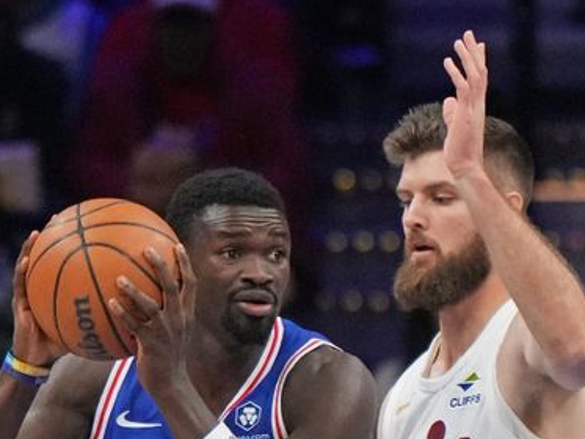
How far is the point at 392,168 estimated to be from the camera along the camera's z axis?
24.1 metres

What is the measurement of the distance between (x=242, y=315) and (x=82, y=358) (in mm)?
396

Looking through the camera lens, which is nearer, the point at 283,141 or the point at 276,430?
the point at 276,430

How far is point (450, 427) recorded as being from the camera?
10.9 m

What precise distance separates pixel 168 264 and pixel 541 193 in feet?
46.0

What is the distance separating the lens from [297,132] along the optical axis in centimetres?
2186

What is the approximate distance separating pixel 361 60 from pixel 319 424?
14.7 meters

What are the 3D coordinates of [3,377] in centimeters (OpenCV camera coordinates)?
(-59, 32, 1007)

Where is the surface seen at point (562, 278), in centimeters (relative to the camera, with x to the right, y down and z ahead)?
(54, 12, 1003)

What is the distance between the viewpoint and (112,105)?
22.0 metres

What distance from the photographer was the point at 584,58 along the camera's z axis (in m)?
25.3

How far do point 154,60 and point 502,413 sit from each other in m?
11.5

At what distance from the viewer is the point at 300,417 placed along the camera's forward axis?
10340mm

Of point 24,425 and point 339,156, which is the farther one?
point 339,156

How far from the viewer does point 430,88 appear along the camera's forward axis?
24.7 m

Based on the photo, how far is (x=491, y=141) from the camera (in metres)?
11.0

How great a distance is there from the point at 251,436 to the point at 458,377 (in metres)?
0.83

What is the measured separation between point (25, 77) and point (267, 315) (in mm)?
12385

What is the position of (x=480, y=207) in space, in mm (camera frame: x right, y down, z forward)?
(382, -24, 10096)

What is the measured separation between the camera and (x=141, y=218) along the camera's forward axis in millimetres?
9873

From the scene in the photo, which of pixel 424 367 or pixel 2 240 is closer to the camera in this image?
pixel 424 367
